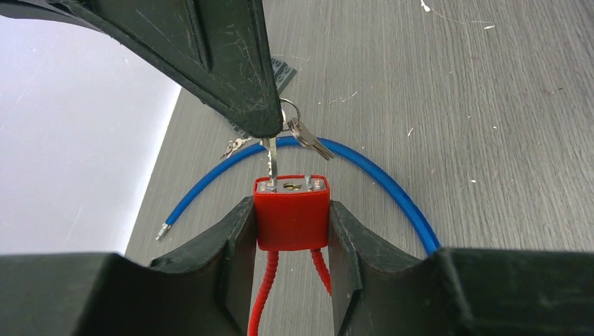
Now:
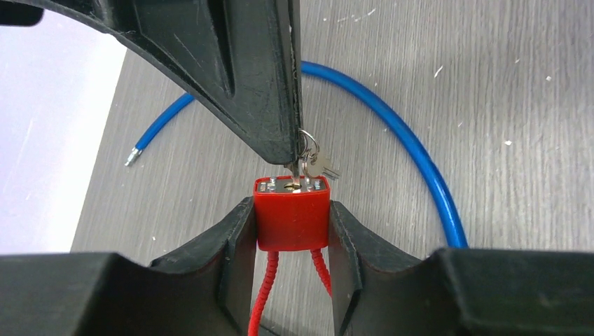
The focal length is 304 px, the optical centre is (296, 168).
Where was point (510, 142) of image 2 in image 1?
[475, 180]
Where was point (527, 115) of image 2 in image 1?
[484, 157]
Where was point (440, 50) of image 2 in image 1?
[409, 115]
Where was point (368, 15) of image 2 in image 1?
[352, 96]
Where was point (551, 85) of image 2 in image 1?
[498, 132]
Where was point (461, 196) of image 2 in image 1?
[442, 231]
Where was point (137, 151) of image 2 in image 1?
[167, 226]
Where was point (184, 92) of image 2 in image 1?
[208, 171]
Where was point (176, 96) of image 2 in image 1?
[201, 176]
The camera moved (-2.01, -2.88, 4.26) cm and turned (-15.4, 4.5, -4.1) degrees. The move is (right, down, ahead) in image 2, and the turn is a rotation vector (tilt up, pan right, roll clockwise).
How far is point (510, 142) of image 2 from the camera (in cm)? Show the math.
In image 1: (475, 180)
Lens distortion: small
With the camera's turn undone = (475, 180) rotated by (15.4, -4.5, 4.1) degrees = (449, 110)
Shift in x = 449 - 510 = -61 px
Pixels from centre = 449 - 296 = 153 px
Depth = (focal length * move right - pixels from centre * move ahead) / shift = (304 * (-2.01) - 153 * 4.26) / (-61) = (-611.04 - 651.78) / (-61) = -1262.82 / (-61) = 20.7 cm
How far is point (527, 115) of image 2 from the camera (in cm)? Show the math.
In image 1: (484, 157)
Lens distortion: small
With the camera's turn undone = (484, 157) rotated by (15.4, -4.5, 4.1) degrees = (462, 88)
Shift in x = 462 - 527 = -65 px
Pixels from centre = 462 - 296 = 166 px
Depth = (focal length * move right - pixels from centre * move ahead) / shift = (304 * (-2.01) - 166 * 4.26) / (-65) = (-611.04 - 707.16) / (-65) = -1318.2 / (-65) = 20.3 cm
